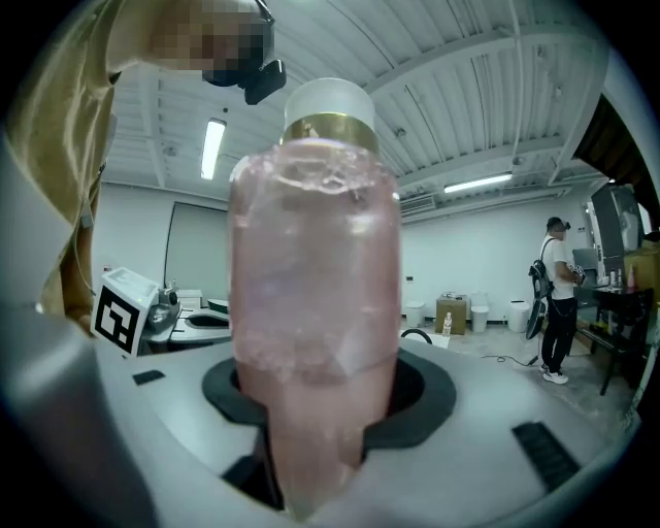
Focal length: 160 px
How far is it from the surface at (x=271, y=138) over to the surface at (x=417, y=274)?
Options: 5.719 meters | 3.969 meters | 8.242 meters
3.969 meters
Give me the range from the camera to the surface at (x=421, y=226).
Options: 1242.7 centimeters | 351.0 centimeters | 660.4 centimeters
351.0 centimeters
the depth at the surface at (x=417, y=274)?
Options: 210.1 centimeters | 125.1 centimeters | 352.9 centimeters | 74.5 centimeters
352.9 centimeters
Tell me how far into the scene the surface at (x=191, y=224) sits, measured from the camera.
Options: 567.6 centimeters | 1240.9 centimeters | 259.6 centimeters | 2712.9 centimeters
259.6 centimeters
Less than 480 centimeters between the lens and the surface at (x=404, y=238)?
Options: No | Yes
Yes
